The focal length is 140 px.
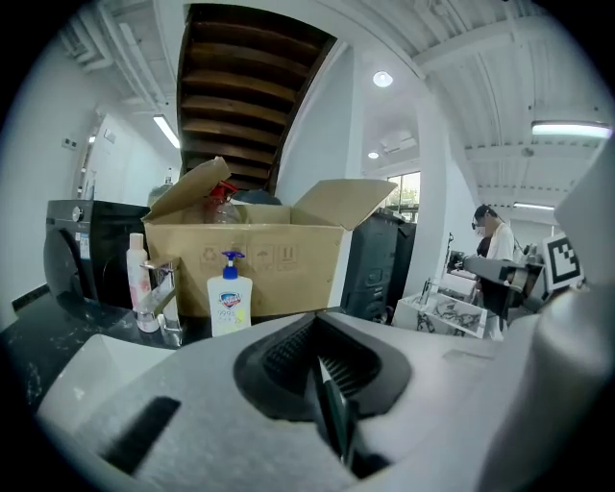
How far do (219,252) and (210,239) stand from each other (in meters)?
0.03

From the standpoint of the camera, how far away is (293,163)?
1487mm

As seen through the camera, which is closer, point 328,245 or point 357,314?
point 328,245

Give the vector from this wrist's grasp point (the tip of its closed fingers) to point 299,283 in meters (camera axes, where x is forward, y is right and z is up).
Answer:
(0.286, -0.040, -0.058)

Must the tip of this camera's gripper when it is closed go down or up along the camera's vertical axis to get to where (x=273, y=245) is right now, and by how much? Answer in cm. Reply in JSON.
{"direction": "up", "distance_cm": 5.0}

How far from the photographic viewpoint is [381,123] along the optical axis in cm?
349.0

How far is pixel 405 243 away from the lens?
129.2 centimetres

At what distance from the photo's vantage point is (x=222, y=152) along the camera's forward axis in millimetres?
1451

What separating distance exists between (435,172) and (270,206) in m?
1.33

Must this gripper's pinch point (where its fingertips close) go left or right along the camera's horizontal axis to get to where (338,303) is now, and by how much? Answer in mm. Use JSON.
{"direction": "right", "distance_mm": 150}

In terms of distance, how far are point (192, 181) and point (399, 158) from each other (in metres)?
6.11

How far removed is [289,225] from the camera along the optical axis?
13.10 inches

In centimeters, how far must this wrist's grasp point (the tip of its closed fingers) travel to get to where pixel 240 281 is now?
22.6

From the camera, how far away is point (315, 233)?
365mm

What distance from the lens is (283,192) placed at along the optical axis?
1.71 meters

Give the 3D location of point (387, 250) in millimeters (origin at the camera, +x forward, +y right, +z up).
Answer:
(1052, 597, -49)

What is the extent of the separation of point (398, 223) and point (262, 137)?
171.6 cm

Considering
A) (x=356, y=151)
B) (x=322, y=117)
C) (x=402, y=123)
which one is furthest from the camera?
(x=402, y=123)

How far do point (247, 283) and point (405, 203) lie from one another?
631.7 centimetres

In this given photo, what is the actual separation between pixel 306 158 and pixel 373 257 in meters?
1.00

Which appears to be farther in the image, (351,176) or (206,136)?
(206,136)

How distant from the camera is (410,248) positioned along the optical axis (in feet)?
4.17

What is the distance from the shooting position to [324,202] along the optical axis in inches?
24.98

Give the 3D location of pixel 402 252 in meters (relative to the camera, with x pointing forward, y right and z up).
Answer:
(1.302, 0.904, -0.081)

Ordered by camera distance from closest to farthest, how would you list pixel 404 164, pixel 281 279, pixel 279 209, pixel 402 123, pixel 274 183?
pixel 281 279 < pixel 279 209 < pixel 274 183 < pixel 402 123 < pixel 404 164

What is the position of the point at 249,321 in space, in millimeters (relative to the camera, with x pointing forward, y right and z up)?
(291, -139, -175)

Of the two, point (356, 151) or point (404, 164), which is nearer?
point (356, 151)
